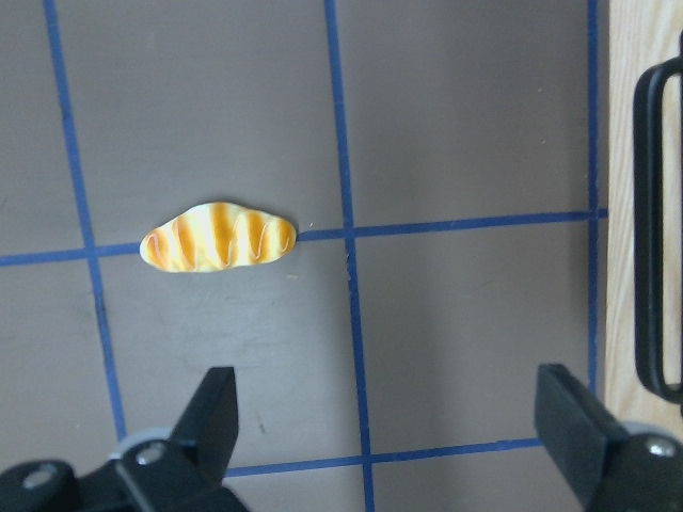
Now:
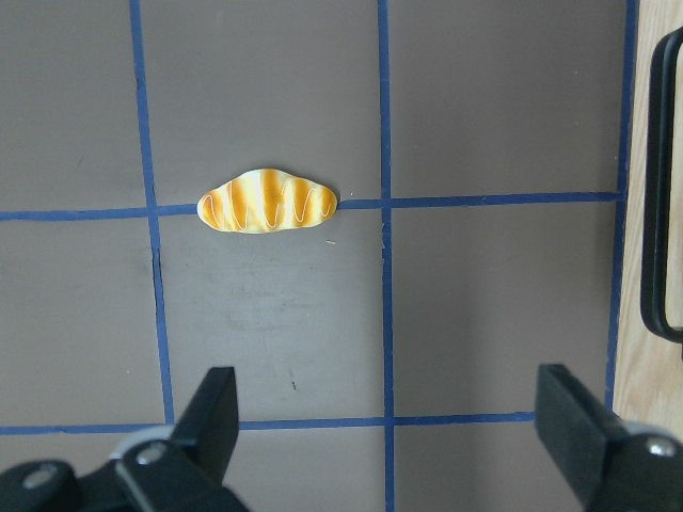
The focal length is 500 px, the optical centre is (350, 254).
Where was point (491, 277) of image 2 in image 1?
[464, 304]
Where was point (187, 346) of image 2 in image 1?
[141, 395]
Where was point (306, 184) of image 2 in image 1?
[261, 217]
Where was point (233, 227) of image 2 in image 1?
[182, 267]
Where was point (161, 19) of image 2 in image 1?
[87, 40]
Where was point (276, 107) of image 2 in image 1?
[224, 133]
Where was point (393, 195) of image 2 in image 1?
[356, 224]
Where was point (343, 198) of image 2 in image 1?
[302, 230]
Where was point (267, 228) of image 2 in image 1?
[220, 266]
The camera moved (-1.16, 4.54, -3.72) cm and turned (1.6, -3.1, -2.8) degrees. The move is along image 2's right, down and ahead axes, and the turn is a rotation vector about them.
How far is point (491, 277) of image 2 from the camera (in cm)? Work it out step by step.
In image 1: (464, 304)
Lens distortion: small
Corrected for the turn = (464, 304) rotated by (-1.6, 3.1, 2.8) degrees = (490, 325)
Parallax in y = 325 − 277 = 48 px
Pixels from centre = 325 − 254 = 71 px
Depth = (focal length × move down − pixels from centre × move ahead) / parallax = (500 × 4.54 − 71 × (-3.72)) / 48 = (2270 − (-264.12)) / 48 = 2534.12 / 48 = 52.8 cm
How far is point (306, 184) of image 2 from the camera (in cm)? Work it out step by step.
In image 1: (261, 217)
Lens distortion: small
Corrected for the turn = (261, 217) rotated by (-1.6, 3.1, 2.8) degrees = (290, 228)
Parallax in y = 228 − 184 = 44 px
Pixels from centre = 228 − 254 = -26 px
Depth = (focal length × move down − pixels from centre × move ahead) / parallax = (500 × 4.54 − (-26) × (-3.72)) / 44 = (2270 − 96.72) / 44 = 2173.28 / 44 = 49.4 cm
